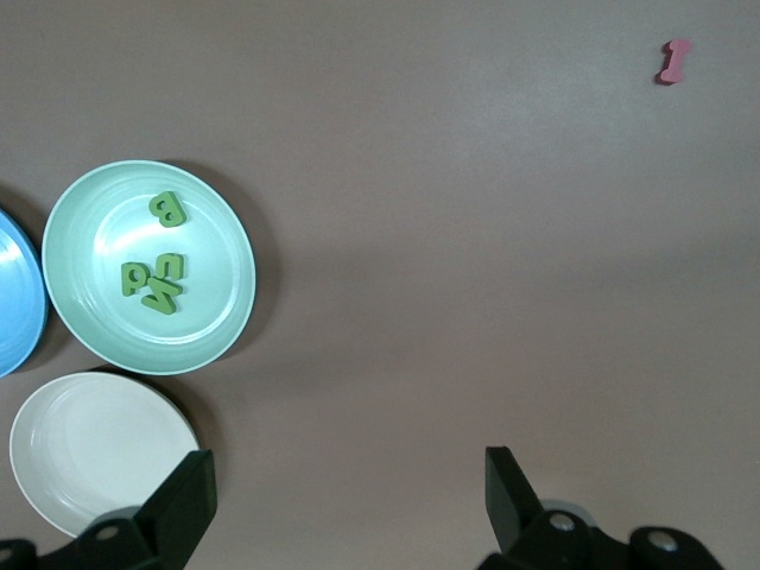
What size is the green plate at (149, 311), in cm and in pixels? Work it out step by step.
Physical span ≈ 19.7 cm
Opposite edges: (69, 188), (229, 347)
Apparent span = √((229 − 69)² + (347 − 188)²) = 226 px
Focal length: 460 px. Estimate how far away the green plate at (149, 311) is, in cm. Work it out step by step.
Depth = focal length × physical span ÷ apparent span = 460 × 19.7 ÷ 226 = 40.1 cm
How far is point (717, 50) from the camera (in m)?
0.379
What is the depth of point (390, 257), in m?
0.428
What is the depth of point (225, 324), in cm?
43.3
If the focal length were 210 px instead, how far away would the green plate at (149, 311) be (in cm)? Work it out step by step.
Depth = focal length × physical span ÷ apparent span = 210 × 19.7 ÷ 226 = 18.3 cm
